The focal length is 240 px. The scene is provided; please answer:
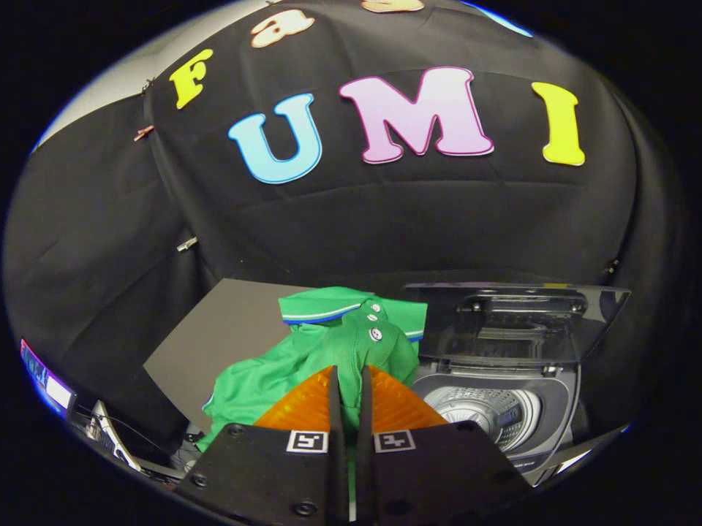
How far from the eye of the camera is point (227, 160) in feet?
2.277

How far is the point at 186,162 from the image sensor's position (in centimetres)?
72.1

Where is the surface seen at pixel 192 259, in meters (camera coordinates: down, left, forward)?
(-0.027, 0.758, 0.969)

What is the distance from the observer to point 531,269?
676 mm

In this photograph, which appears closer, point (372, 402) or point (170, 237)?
point (372, 402)

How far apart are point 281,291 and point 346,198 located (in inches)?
16.78

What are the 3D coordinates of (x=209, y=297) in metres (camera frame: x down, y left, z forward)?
(0.087, 0.322, 0.472)

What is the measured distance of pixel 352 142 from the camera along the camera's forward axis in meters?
0.584

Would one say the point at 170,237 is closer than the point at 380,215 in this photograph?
No

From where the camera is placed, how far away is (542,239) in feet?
1.948

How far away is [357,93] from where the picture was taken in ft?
1.565

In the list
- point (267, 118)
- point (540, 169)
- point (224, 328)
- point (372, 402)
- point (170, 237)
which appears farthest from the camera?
point (170, 237)

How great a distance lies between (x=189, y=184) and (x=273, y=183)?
0.441m

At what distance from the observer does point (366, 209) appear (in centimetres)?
72.1

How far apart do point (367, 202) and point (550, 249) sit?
25.58 inches

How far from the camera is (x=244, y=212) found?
0.843m

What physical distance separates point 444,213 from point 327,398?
67.7 centimetres
